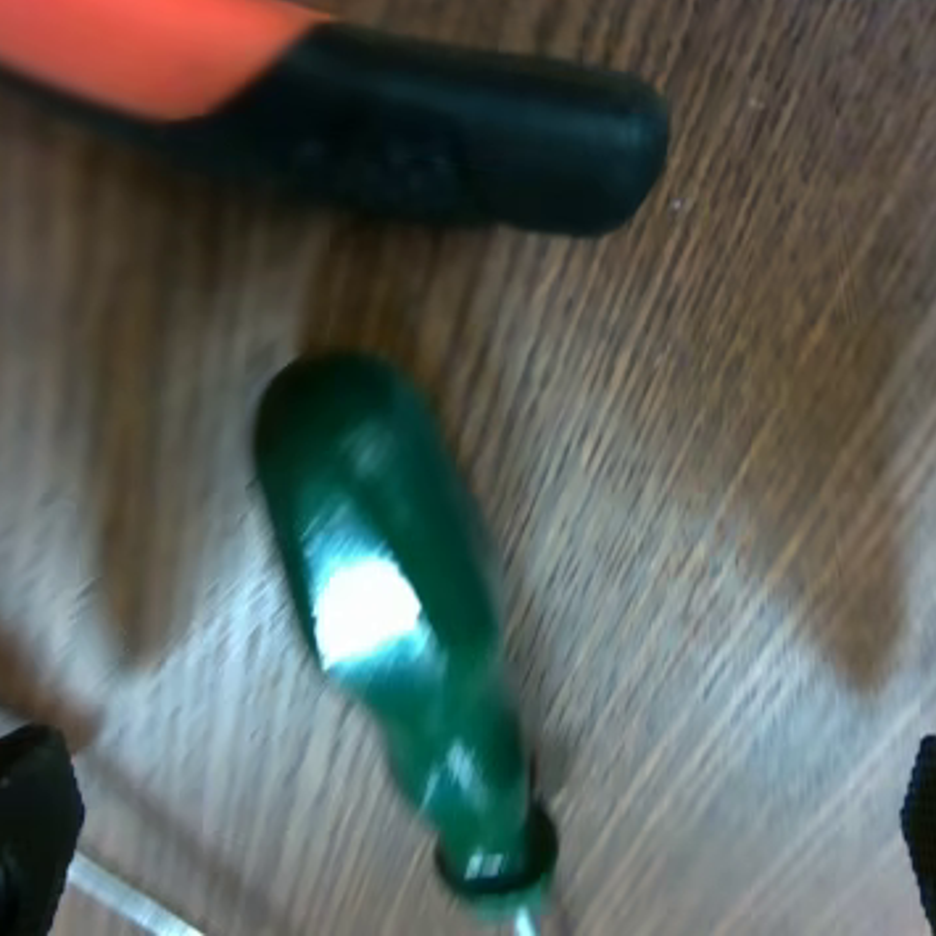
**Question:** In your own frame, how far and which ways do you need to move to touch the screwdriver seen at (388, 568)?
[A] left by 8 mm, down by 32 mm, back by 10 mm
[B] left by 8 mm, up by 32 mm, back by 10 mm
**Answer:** [B]

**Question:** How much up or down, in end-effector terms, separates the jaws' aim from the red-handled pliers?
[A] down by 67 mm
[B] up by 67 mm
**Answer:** [B]

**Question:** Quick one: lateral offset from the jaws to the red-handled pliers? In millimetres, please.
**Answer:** Left by 4 mm.

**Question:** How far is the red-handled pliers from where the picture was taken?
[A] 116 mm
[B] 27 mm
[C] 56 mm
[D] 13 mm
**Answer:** [C]

